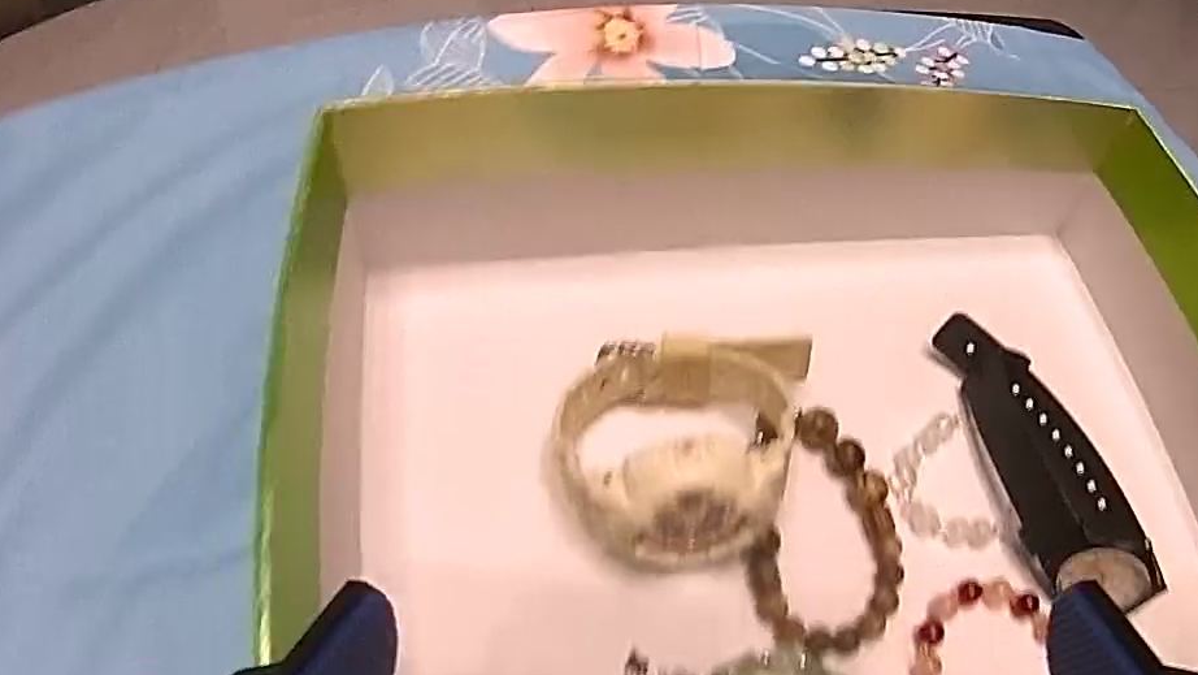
Is the gripper opening of 2 centimeters too narrow to fit around the cream watch seen at x=678, y=505?
=> yes
Tell me whether the blue cloth seen at x=72, y=487 is left or right of the cream watch seen at x=678, y=505 in the image.
=> left
